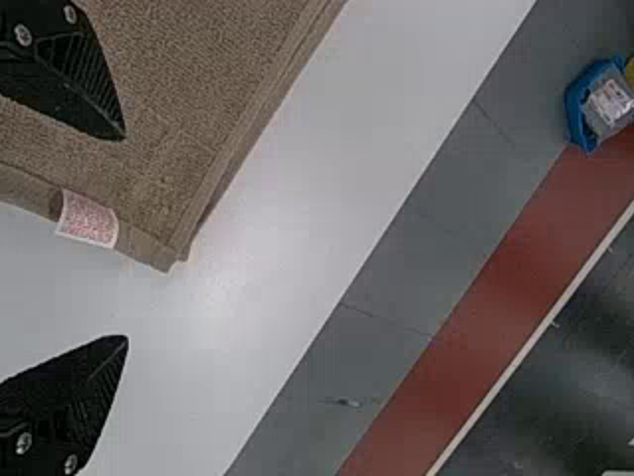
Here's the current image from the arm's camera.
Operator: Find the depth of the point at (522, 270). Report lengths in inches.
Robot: 83.6 inches.
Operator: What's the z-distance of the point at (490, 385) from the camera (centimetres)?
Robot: 254.2 centimetres.
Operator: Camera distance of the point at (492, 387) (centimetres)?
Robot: 257.4 centimetres.
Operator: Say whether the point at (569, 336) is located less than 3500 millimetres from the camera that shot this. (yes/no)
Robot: Yes.
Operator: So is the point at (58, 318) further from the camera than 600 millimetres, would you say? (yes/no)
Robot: No.
